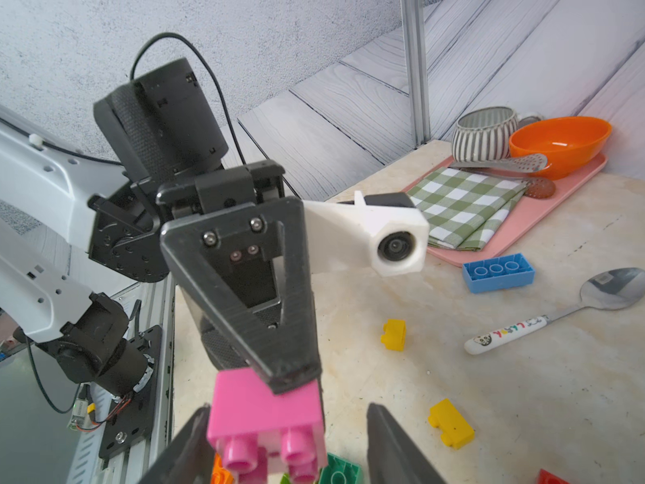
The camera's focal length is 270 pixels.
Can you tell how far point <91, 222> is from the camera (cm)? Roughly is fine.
Roughly 18 cm from the viewpoint.
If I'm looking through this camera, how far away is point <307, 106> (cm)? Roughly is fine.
I'd estimate 63 cm.
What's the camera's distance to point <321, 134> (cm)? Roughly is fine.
66 cm or so.
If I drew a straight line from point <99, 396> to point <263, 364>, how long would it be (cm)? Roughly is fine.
The distance is about 48 cm.
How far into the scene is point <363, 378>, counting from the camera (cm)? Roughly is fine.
Point <363, 378> sits about 30 cm away.
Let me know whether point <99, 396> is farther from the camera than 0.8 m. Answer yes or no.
no
